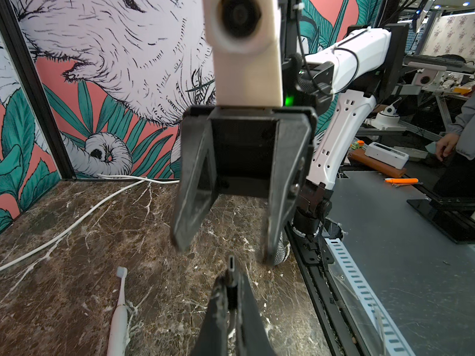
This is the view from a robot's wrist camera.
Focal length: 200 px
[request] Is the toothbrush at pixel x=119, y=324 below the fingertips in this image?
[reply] yes
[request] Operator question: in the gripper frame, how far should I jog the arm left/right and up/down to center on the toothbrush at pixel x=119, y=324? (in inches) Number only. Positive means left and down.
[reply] +7.4, +10.6
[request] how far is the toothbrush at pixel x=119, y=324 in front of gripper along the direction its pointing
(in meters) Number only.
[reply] 0.125
